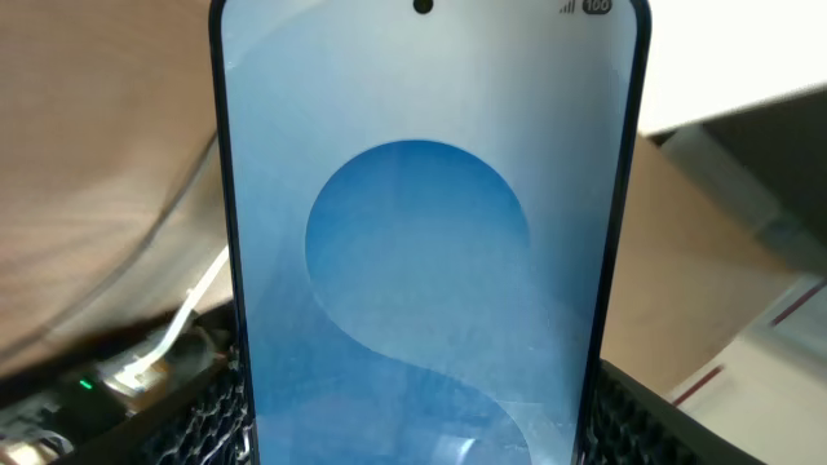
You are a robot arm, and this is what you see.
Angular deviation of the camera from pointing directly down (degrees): 89
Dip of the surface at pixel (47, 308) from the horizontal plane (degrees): 0
